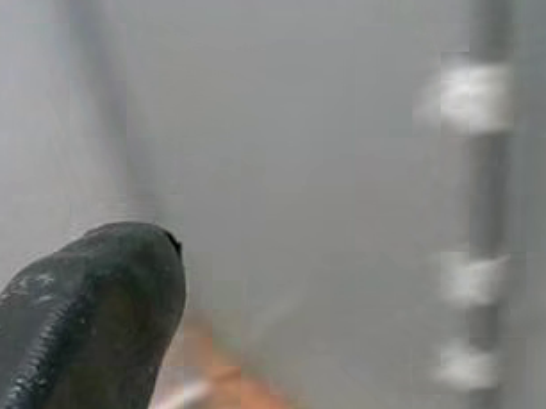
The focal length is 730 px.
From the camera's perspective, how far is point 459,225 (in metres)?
0.41

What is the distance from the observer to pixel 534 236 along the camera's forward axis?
14.77 inches

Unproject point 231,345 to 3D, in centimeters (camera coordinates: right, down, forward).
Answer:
(-4.6, 16.1, 84.0)

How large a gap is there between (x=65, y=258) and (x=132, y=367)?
0.01 m

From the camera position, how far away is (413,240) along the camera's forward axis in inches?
17.69

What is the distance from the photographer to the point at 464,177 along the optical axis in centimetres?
38.8

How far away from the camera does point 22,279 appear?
0.08m

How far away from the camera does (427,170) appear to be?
408 millimetres

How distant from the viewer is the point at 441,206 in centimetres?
41.3

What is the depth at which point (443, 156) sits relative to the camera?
1.288 ft

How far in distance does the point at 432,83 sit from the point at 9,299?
32.2 cm

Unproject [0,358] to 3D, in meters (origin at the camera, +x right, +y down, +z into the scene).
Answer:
(-0.024, 0.014, 0.067)

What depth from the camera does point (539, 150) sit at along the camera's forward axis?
0.34m

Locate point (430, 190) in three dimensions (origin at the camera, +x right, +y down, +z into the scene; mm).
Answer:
(91, -8, 414)

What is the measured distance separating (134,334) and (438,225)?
1.171ft

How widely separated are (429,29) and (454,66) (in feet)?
0.07
